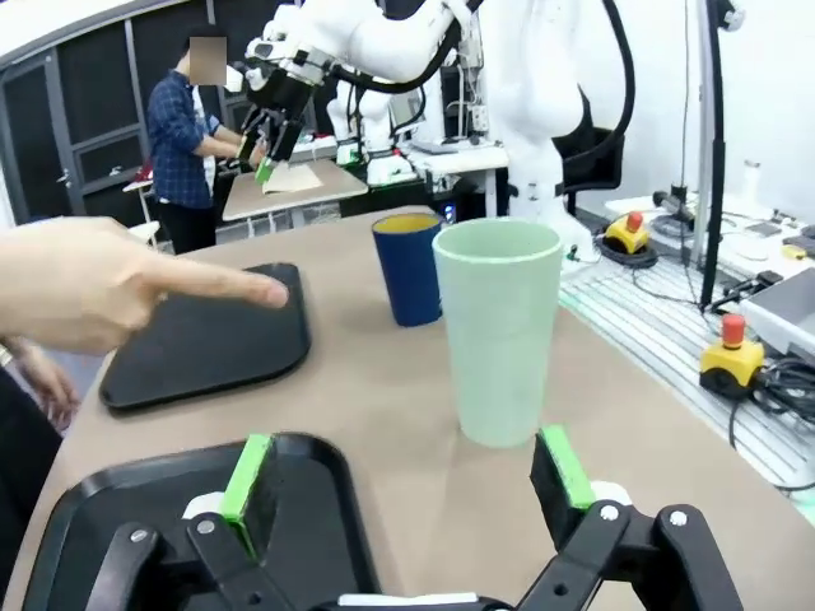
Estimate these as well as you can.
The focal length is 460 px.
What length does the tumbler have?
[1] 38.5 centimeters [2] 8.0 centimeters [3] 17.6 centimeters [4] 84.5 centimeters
[3]
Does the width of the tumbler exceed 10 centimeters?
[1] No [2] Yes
[1]
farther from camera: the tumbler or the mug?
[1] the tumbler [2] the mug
[2]
